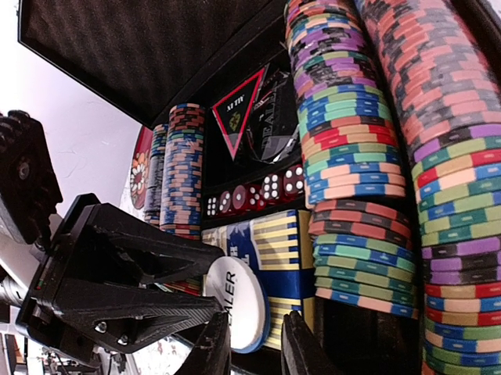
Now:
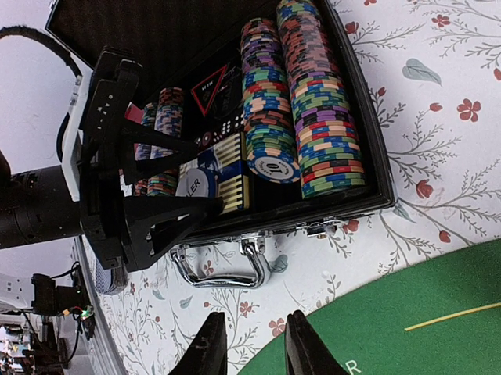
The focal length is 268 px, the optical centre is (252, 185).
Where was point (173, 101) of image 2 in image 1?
[187, 127]
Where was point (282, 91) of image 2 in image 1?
[388, 146]
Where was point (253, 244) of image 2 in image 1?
out of view
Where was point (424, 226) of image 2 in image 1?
out of view
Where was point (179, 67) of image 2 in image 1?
[194, 72]
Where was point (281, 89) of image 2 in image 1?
[386, 140]
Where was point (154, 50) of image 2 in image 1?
[155, 51]
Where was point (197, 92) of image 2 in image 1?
[221, 114]
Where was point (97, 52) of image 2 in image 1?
[82, 63]
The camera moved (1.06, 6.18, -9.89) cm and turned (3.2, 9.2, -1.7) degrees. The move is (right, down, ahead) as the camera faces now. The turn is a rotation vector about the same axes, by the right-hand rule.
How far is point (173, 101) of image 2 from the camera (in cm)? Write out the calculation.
In image 1: (187, 127)
Lens distortion: too large to triangulate
Estimated depth: about 29.7 cm
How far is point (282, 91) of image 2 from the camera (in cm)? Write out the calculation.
In image 1: (388, 146)
Lens distortion: too large to triangulate
Estimated depth: about 18.7 cm
